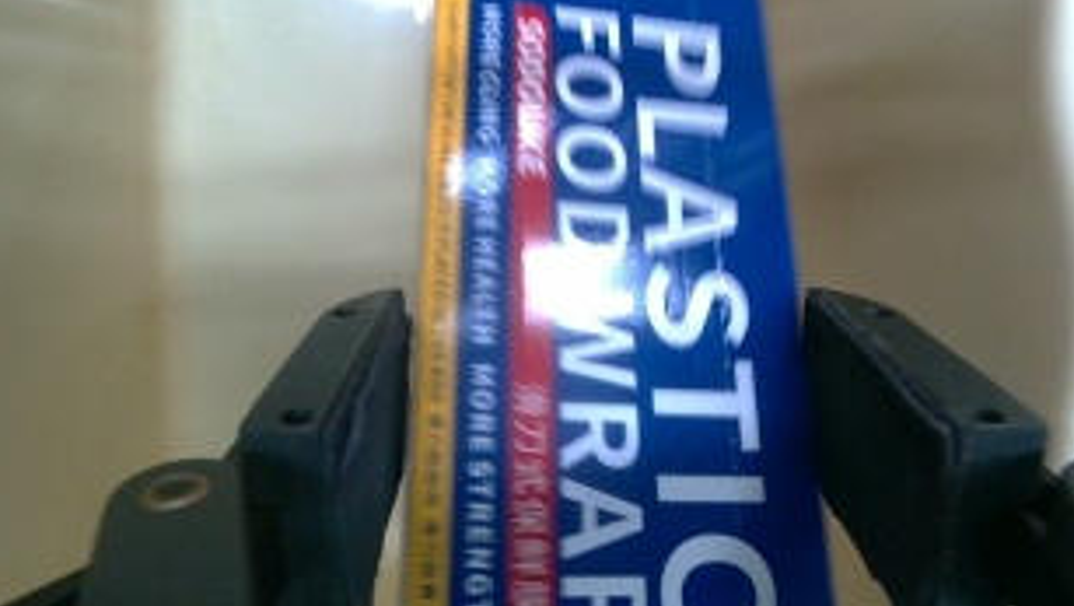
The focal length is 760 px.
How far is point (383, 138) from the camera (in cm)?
22.0
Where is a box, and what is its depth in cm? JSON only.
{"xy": [617, 586], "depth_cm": 8.4}
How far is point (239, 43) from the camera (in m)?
0.21
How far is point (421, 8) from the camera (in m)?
0.21
